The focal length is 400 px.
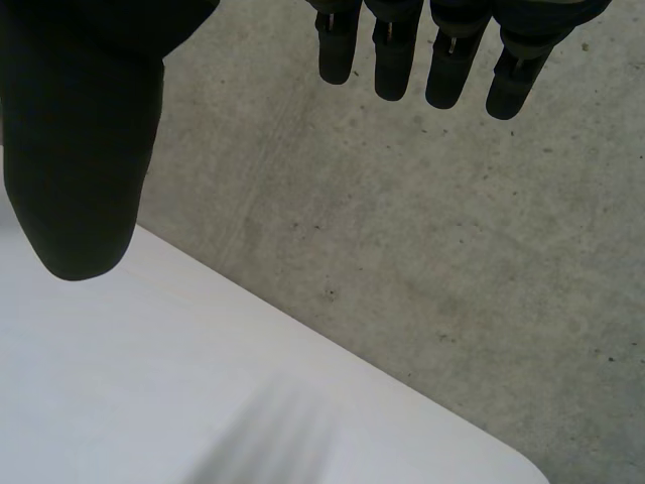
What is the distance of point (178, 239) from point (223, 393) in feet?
1.32

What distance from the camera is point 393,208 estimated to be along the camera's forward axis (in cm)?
66.3

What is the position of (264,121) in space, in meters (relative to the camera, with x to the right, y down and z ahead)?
(-0.096, -0.206, 0.699)

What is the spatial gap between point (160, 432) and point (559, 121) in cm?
65.8

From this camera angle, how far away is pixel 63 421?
0.32 m

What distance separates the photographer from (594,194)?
592 mm

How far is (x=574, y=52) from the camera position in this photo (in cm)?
57.8

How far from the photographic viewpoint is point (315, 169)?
68.7 centimetres

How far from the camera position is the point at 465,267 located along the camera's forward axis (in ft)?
2.12

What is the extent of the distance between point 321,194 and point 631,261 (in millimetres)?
487

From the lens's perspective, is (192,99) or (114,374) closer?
(114,374)

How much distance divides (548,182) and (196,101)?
61.2cm

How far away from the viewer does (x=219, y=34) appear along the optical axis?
0.70 m

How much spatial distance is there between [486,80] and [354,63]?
0.686 ft

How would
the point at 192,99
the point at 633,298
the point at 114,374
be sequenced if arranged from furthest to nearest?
the point at 192,99 > the point at 633,298 > the point at 114,374

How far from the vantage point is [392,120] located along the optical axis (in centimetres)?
64.9

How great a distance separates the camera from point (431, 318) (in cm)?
66.9

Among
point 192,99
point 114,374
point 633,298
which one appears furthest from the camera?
point 192,99

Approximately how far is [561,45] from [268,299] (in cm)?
62.1

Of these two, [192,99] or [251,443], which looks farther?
[192,99]

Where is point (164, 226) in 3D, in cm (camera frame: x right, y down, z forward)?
(-29.9, -2.4, 76.8)

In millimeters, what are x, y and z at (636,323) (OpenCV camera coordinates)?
(483, 128, 598)

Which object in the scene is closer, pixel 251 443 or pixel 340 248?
pixel 251 443
